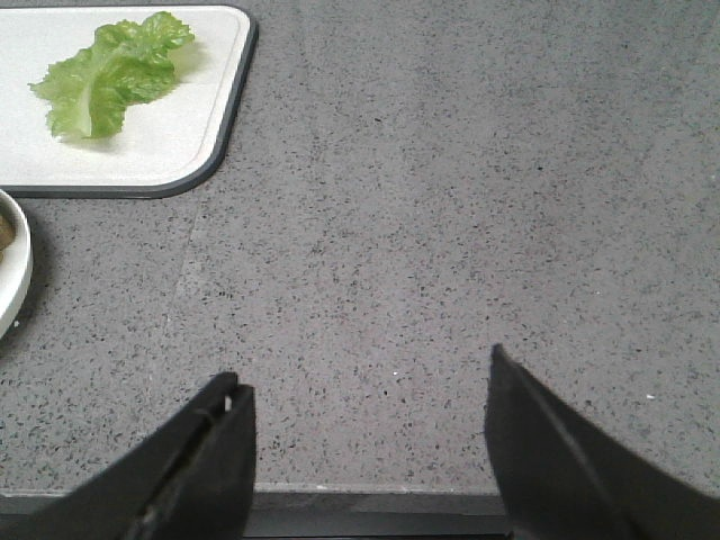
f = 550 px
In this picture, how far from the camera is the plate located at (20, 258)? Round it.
~34 cm

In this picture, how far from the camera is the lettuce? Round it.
~45 cm

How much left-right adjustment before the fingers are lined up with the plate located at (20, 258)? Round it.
21 cm to the left

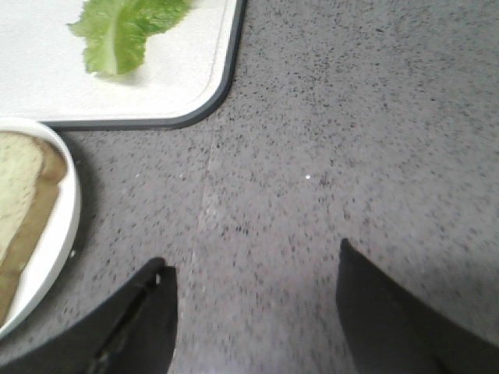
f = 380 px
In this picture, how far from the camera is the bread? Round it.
~28 cm

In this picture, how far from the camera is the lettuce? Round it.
~33 cm

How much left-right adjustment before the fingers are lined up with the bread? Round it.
16 cm to the left

